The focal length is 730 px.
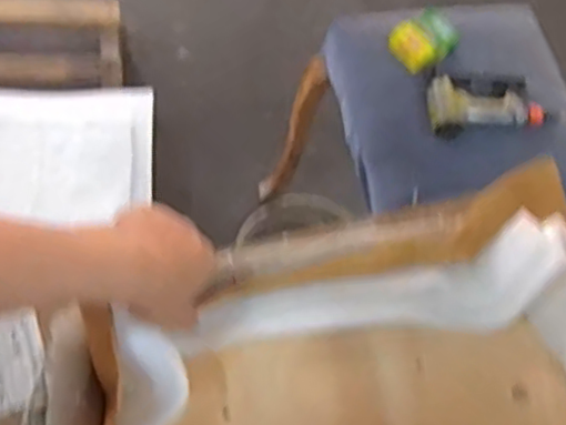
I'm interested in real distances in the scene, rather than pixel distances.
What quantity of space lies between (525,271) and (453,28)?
79.2cm

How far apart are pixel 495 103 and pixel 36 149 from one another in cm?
107.6

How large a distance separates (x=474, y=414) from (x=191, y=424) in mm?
277

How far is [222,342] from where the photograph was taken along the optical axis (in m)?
0.658

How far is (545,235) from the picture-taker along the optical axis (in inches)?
26.47

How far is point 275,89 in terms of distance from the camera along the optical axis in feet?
8.214

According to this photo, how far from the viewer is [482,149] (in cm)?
123.8

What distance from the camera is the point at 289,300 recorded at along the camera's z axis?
2.224 feet

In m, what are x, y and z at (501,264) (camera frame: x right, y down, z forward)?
(0.202, 0.049, 0.688)

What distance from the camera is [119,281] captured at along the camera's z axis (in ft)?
1.660

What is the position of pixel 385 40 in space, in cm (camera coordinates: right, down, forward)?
(18.6, -31.3, 134.9)

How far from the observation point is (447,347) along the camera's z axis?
0.722 metres

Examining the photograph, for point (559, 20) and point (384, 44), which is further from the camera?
point (559, 20)

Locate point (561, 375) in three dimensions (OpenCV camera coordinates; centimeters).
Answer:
(25.6, 15.1, 68.2)

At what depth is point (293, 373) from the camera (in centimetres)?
66.2

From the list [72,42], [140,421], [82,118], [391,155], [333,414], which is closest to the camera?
[140,421]

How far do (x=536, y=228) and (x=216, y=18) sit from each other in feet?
6.057

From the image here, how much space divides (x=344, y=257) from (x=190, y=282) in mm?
196

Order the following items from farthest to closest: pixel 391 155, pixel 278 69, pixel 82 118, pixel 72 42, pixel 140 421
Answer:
pixel 278 69 → pixel 72 42 → pixel 82 118 → pixel 391 155 → pixel 140 421

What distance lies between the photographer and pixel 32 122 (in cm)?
178.8

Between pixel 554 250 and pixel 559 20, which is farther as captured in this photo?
pixel 559 20

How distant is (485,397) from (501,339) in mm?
59

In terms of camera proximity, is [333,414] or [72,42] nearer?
[333,414]
